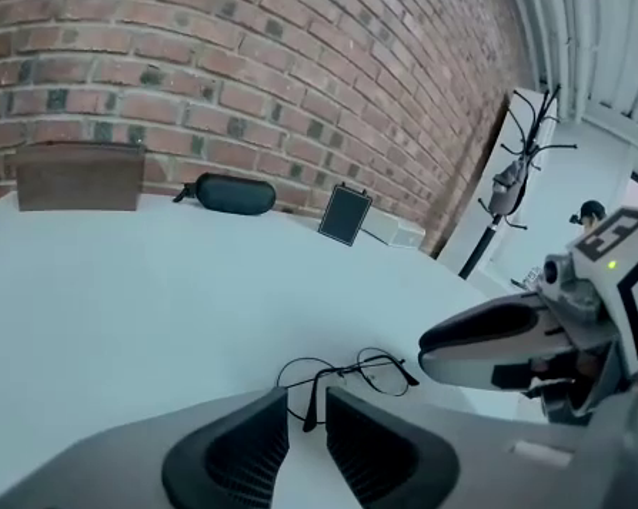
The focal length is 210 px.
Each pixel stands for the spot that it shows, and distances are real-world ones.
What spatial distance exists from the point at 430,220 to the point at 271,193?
39.64 inches

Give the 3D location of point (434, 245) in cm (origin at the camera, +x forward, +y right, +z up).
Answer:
(136.5, 77.3, 7.0)

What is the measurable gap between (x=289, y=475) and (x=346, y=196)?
0.464m

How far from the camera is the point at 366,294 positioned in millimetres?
317

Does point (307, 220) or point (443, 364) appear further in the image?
point (307, 220)

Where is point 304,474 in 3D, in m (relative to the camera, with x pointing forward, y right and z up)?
(0.084, -0.007, -0.122)

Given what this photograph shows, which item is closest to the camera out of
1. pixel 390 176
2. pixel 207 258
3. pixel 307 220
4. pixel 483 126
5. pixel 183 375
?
pixel 183 375

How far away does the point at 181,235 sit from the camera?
26.9 centimetres

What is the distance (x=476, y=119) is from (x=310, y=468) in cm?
145.9

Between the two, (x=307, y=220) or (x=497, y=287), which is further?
(x=497, y=287)

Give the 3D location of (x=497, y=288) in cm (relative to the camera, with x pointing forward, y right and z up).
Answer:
(104.6, 103.5, -16.9)

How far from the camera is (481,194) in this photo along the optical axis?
1128 millimetres

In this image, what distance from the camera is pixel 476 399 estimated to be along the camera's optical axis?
18.7 cm

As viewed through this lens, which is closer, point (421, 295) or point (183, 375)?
point (183, 375)

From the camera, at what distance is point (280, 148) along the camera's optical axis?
1.640ft

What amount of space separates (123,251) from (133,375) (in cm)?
16.2

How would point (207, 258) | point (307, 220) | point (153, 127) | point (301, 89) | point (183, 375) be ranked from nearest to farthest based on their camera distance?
point (183, 375)
point (207, 258)
point (153, 127)
point (301, 89)
point (307, 220)

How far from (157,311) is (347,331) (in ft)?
0.605

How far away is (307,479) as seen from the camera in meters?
0.082

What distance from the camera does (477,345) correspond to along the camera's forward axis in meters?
0.116

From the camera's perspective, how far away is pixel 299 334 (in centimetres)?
19.0

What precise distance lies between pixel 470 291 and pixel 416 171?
525 millimetres

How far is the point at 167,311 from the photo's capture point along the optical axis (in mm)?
151
